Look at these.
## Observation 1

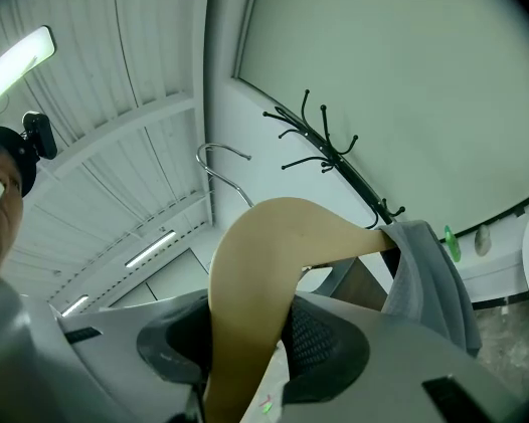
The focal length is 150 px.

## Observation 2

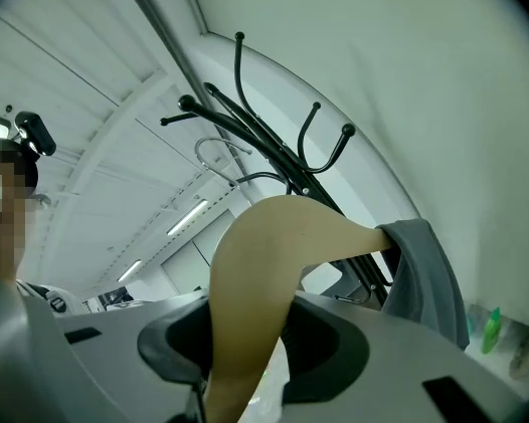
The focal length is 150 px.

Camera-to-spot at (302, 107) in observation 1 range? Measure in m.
Close to 0.639 metres.
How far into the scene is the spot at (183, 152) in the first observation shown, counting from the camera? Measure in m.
It's about 1.828 metres away.
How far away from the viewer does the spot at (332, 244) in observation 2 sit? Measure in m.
About 0.101 metres from the camera.
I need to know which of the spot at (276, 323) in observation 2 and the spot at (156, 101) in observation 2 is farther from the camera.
The spot at (156, 101) in observation 2 is farther.
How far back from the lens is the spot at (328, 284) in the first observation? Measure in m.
The camera is 1.059 metres from the spot at (328, 284) in the first observation.
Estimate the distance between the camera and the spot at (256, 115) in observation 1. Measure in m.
Around 1.043 metres.
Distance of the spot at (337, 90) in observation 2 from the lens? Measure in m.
It's 0.435 metres away.
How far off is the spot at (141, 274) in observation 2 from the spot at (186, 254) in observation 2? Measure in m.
About 2.128 metres.
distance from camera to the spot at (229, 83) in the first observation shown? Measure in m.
Roughly 1.041 metres.
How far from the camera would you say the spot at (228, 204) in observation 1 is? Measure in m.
The spot at (228, 204) in observation 1 sits about 2.753 metres away.
